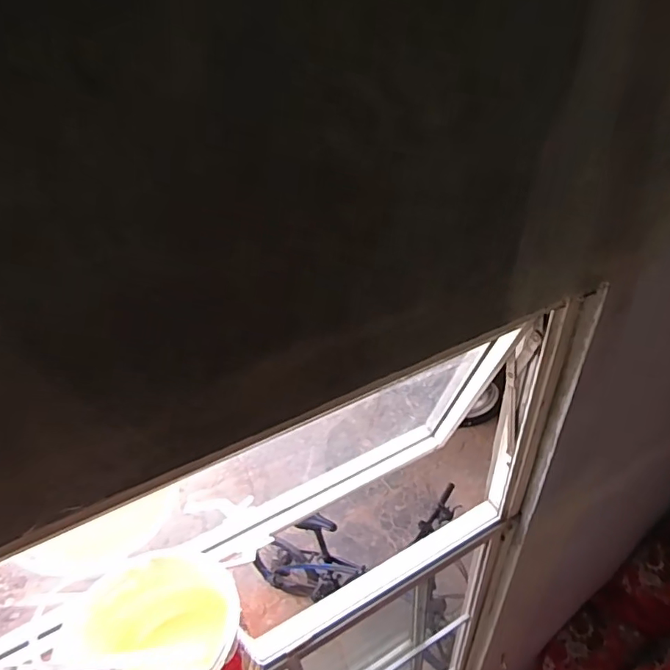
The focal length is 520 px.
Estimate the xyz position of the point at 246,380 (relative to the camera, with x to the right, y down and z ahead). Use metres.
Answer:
(-0.058, 0.032, 0.359)

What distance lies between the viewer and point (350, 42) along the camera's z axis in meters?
0.282

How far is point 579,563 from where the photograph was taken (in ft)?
4.532

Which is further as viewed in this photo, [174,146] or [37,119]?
[174,146]

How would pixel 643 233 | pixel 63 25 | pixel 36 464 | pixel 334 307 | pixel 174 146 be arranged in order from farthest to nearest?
pixel 643 233
pixel 334 307
pixel 36 464
pixel 174 146
pixel 63 25

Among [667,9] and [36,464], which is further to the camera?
[667,9]

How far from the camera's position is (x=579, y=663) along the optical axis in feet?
4.586

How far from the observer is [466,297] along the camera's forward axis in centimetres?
42.0

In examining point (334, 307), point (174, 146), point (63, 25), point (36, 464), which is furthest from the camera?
point (334, 307)

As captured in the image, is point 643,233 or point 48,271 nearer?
point 48,271

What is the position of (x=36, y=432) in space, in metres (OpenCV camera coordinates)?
(-0.160, 0.054, 0.297)

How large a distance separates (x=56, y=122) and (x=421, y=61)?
188 millimetres

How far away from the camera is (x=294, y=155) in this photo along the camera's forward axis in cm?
29.7

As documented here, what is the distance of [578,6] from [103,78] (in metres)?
0.284

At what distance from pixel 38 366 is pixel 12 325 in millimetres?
25

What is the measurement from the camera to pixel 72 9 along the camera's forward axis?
0.229 m

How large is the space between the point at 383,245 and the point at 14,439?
0.244 meters

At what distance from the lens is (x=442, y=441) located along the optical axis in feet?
2.840

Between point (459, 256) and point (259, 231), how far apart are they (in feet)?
0.524

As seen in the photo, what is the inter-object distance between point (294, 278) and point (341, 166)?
0.238 ft

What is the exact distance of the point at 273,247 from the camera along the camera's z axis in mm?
318

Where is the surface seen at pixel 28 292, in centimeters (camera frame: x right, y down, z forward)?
(-14.4, -1.9, 26.9)

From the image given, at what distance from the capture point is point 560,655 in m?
1.443
